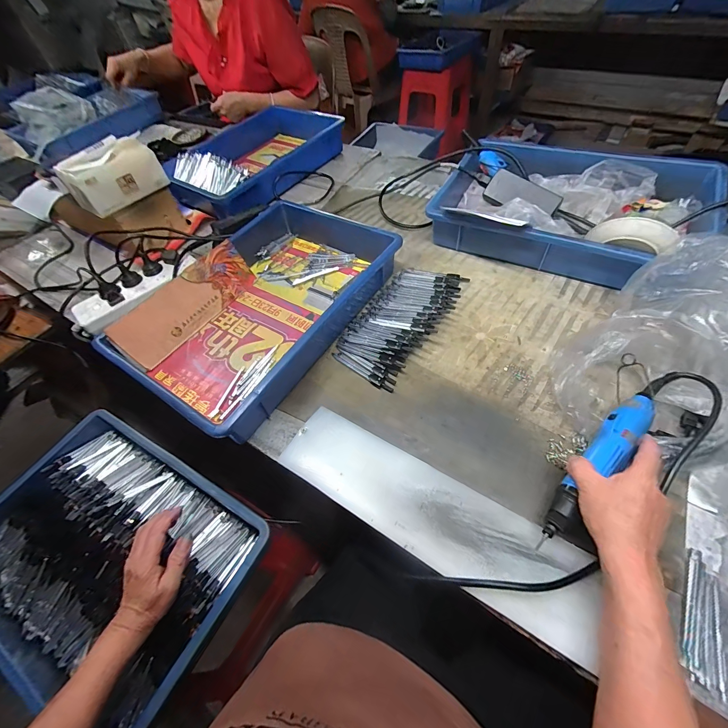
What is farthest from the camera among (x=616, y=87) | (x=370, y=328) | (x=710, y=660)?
(x=616, y=87)

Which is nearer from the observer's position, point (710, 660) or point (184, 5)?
point (710, 660)

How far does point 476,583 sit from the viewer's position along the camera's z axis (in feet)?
1.060

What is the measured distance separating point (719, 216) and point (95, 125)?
143.4cm

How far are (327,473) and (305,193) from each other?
67.1 centimetres

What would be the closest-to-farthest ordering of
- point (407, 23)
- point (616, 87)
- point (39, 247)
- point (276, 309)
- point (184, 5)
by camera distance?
point (276, 309)
point (39, 247)
point (184, 5)
point (407, 23)
point (616, 87)

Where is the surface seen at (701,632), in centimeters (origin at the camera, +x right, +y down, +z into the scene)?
(30.0, 23.8, 29.5)

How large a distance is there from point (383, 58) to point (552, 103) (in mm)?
1023

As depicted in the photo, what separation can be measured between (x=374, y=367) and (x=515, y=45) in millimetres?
2117

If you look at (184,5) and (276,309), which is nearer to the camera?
(276,309)

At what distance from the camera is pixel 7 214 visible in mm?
672

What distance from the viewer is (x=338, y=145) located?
2.848ft

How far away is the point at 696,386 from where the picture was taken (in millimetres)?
404

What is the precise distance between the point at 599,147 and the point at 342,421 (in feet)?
8.090

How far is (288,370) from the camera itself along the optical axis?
441mm

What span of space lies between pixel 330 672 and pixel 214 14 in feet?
4.576

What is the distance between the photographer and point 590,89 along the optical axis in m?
1.812

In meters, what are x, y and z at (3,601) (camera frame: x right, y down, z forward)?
(-0.474, 0.313, 0.436)

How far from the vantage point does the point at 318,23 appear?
5.031 ft

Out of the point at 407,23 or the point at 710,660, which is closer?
the point at 710,660

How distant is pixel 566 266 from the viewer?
0.568 metres

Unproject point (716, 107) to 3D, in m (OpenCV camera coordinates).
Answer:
(1.747, -1.275, 1.647)

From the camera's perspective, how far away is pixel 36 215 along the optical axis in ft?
2.377
